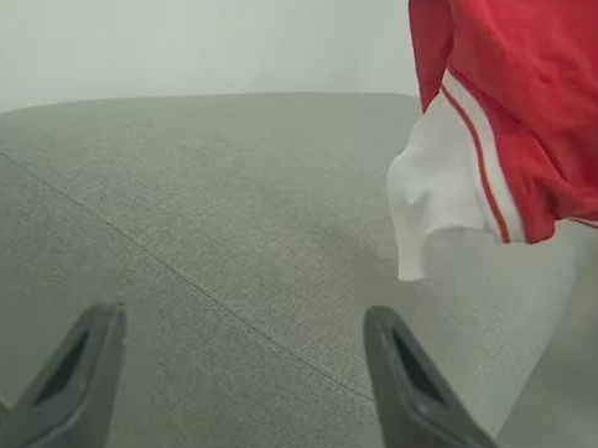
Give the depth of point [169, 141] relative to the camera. Around 60.0 centimeters.
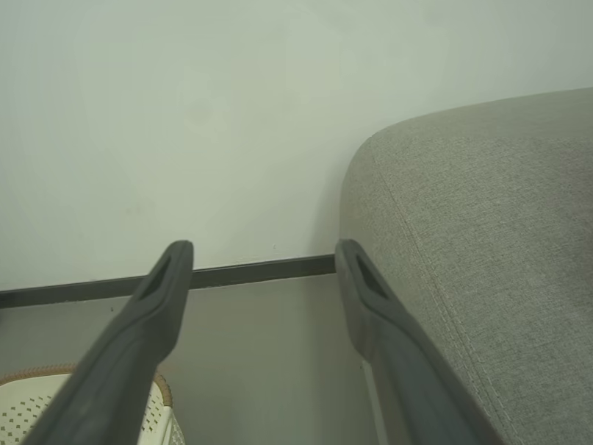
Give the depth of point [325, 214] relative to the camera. Around 64.0 centimeters.
